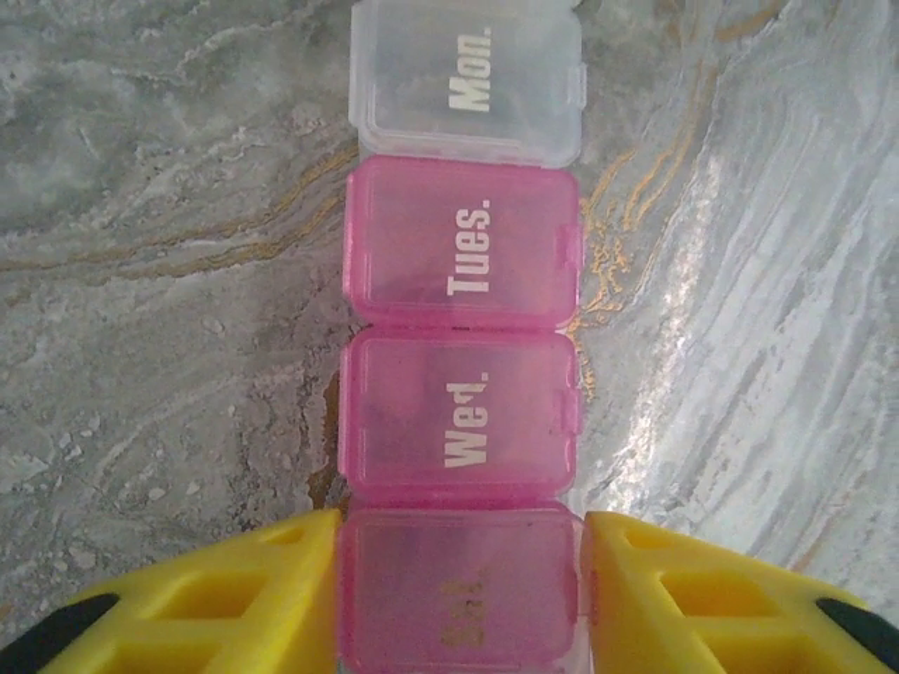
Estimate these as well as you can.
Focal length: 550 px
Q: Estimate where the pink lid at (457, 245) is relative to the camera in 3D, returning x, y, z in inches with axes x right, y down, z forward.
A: (0.0, -0.6, 3.7)
